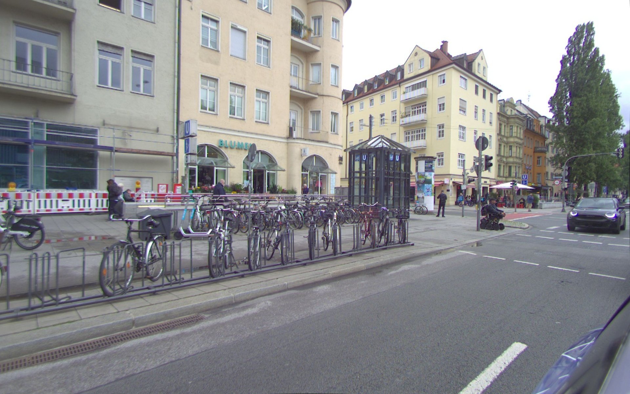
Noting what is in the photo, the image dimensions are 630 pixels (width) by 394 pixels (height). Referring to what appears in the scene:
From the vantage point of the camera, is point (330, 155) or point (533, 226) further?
point (330, 155)

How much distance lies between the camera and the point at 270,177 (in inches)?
956

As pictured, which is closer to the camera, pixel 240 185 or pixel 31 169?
pixel 31 169

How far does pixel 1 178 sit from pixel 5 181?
0.56 ft

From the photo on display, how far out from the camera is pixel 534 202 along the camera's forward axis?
32787mm

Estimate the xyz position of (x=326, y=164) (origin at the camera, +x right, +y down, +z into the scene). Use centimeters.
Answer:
(132, -228, 2671)

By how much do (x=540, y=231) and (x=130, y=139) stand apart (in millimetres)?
20344

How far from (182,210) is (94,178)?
797 centimetres

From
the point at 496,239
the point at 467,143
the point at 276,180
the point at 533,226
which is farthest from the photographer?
the point at 467,143

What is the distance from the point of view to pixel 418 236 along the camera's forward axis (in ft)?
35.9

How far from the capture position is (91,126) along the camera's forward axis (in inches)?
643

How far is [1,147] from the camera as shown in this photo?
1416 centimetres

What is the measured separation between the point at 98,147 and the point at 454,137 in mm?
39516

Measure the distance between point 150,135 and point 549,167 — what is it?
82914mm

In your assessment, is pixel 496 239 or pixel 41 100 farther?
pixel 41 100

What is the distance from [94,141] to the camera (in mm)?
16307

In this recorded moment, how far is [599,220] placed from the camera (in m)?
13.8

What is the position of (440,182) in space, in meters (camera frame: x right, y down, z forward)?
(16.79, -1.38, 42.06)

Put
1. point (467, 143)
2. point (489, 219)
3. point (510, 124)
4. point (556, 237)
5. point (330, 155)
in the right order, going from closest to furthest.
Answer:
1. point (556, 237)
2. point (489, 219)
3. point (330, 155)
4. point (467, 143)
5. point (510, 124)

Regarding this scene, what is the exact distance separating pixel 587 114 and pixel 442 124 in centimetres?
3434

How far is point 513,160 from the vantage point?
55062 millimetres

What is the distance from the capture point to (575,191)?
5089 cm

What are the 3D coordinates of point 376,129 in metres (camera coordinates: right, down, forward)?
(11.03, -10.19, 54.25)
